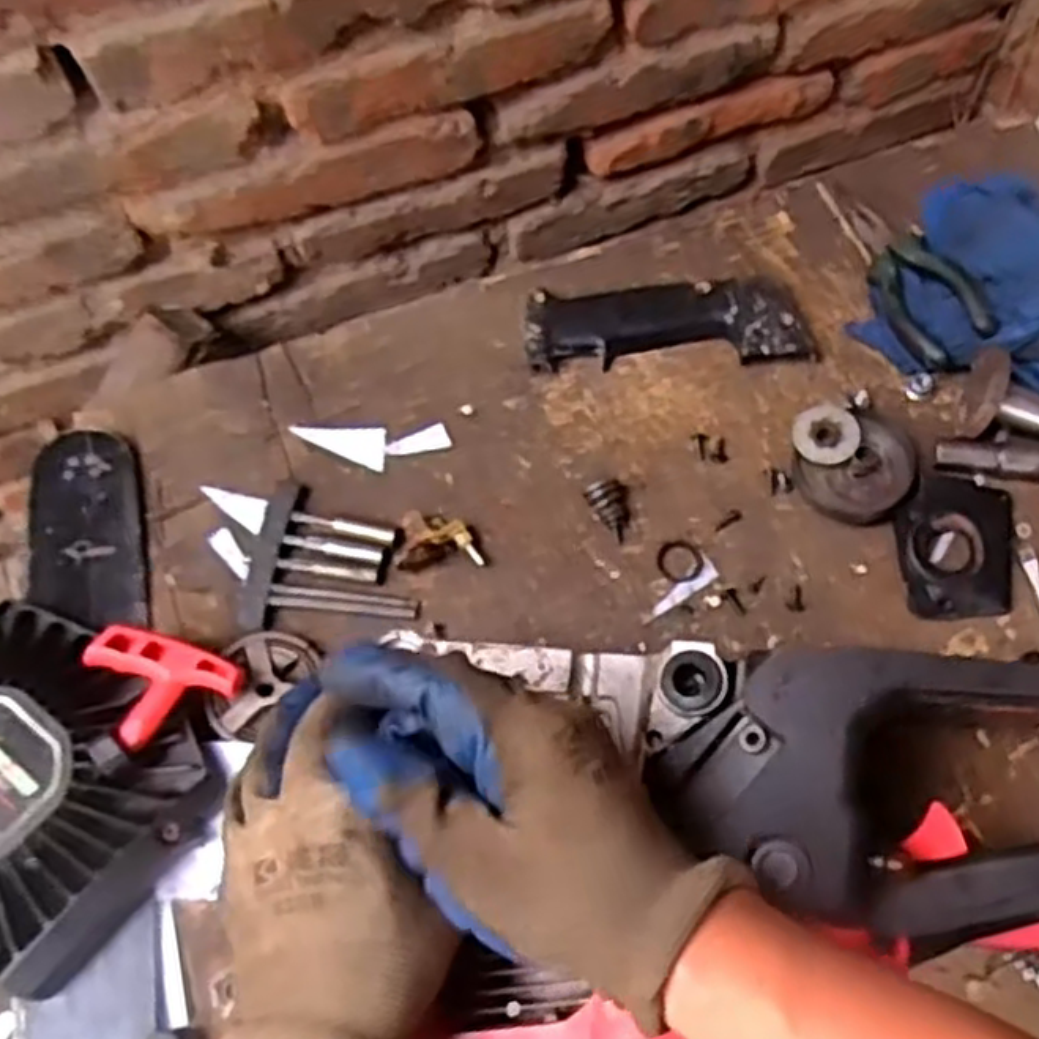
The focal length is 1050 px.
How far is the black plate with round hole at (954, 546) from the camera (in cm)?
61.1
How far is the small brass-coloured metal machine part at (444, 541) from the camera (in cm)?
60.3
